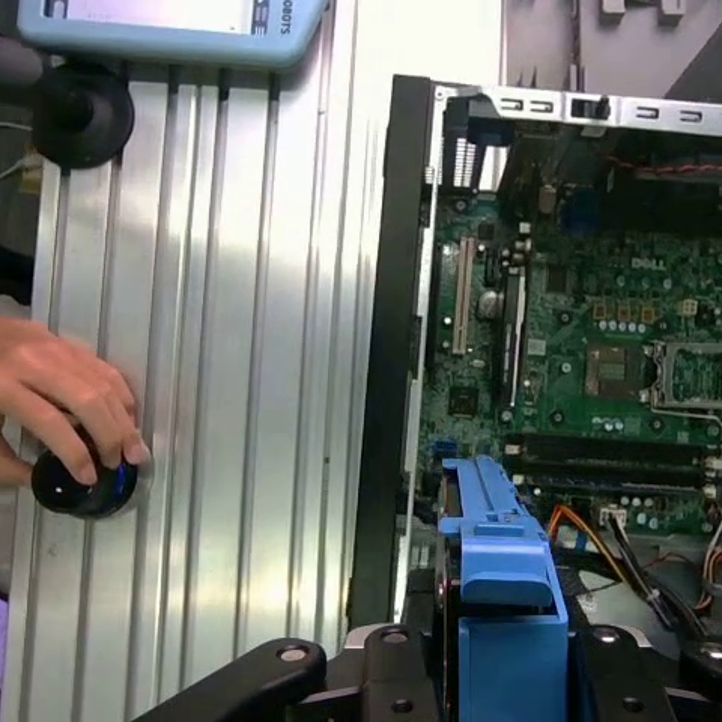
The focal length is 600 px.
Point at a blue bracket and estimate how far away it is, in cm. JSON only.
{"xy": [512, 650], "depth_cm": 11.6}
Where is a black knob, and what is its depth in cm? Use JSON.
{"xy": [57, 492], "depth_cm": 39.9}
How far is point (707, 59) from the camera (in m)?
0.382
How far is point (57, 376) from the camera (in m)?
0.399
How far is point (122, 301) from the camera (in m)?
0.462
